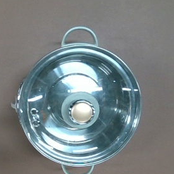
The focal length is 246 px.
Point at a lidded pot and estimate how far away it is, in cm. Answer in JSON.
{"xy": [79, 112], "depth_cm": 43.4}
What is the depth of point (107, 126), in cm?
55.0
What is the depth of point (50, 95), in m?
0.554
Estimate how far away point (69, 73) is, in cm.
54.9
